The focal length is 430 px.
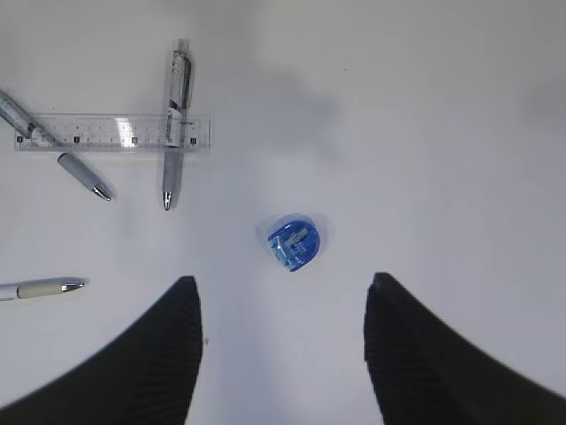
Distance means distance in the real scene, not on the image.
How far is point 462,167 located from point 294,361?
0.218 meters

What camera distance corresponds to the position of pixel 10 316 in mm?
383

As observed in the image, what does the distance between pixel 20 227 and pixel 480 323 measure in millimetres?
403

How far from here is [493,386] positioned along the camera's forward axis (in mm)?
68

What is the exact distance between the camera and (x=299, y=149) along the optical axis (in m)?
0.378

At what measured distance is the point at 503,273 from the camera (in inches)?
14.29

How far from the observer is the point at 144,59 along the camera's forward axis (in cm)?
38.7

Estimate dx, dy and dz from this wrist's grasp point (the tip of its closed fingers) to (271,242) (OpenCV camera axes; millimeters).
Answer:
(-10, 13, 240)

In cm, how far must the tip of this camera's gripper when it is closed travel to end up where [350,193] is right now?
26.0

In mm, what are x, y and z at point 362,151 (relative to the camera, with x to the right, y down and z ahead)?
(67, -38, 375)

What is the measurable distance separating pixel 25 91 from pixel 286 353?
0.326 m

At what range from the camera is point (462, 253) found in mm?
366

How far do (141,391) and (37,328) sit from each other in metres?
0.372

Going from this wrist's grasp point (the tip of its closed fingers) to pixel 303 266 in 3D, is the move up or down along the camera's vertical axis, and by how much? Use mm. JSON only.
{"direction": "down", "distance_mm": 33}

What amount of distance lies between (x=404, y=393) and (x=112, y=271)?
34.0 centimetres

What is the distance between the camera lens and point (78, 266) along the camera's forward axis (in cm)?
38.2

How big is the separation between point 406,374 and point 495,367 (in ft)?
0.061

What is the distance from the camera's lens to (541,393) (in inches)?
2.62

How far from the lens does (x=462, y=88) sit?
373 millimetres

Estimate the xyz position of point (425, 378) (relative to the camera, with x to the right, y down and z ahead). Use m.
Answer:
(0.025, 0.032, 0.077)

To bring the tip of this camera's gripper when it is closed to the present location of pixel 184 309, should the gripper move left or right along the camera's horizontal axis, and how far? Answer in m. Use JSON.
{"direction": "left", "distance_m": 0.022}

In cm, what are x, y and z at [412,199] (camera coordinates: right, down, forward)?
(10.9, 0.3, 37.0)
